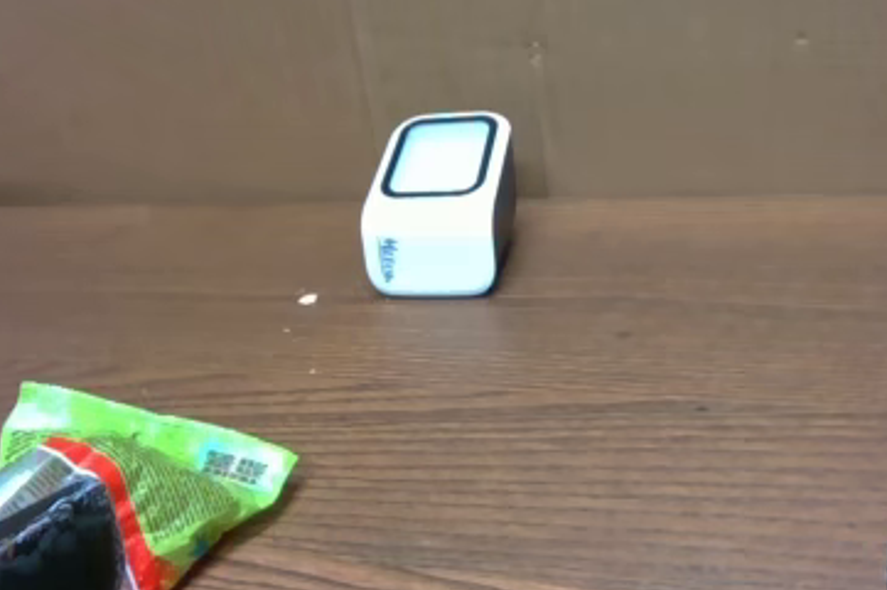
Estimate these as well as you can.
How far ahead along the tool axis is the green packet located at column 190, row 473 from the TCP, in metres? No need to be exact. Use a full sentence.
The green packet located at column 190, row 473 lies ahead of the gripper tips, along the gripper axis, by 0.21m.

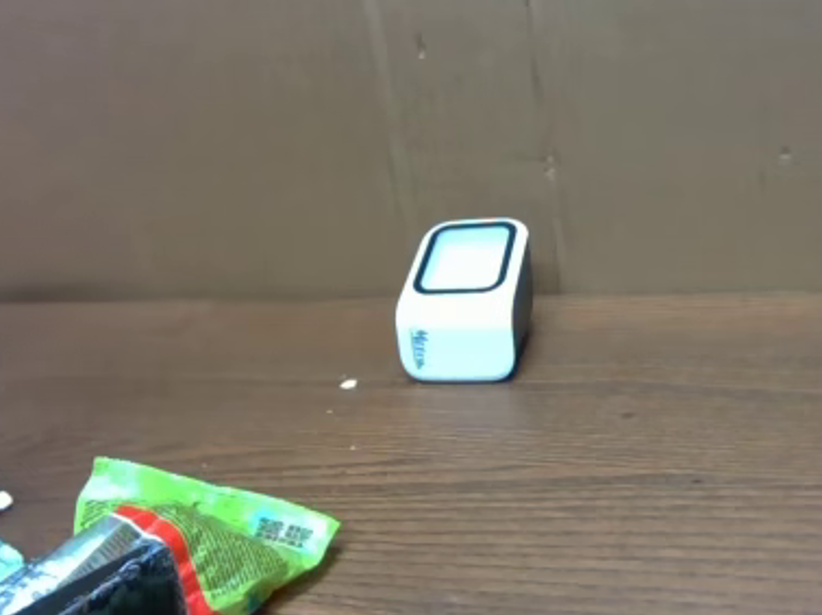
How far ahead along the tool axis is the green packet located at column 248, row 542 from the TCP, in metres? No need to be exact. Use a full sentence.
The green packet located at column 248, row 542 lies ahead of the gripper tips, along the gripper axis, by 0.20m.

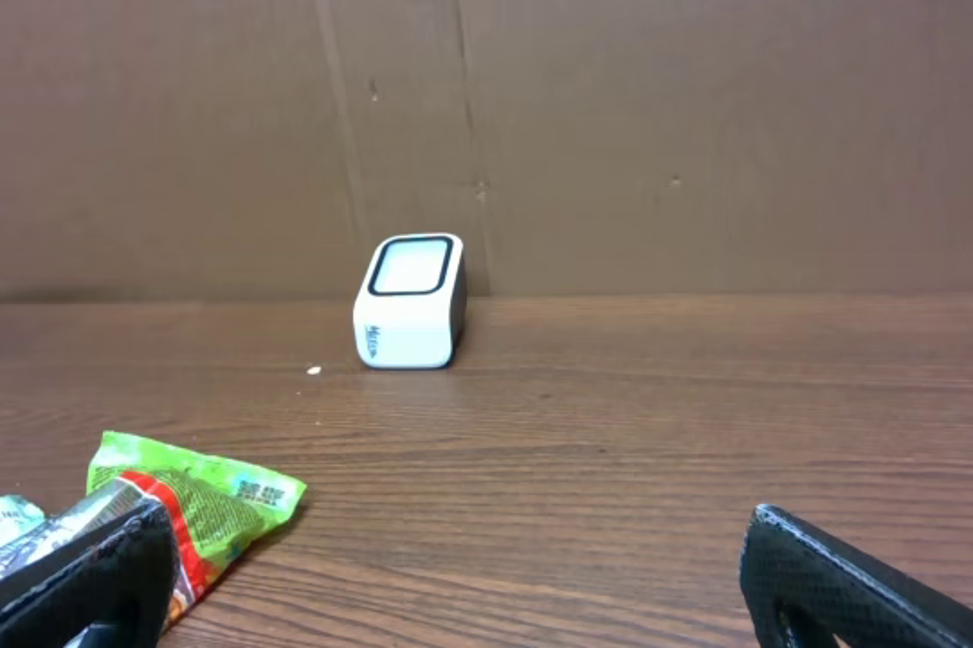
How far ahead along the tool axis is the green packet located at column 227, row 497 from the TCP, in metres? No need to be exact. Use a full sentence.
The green packet located at column 227, row 497 lies ahead of the gripper tips, along the gripper axis, by 0.21m.

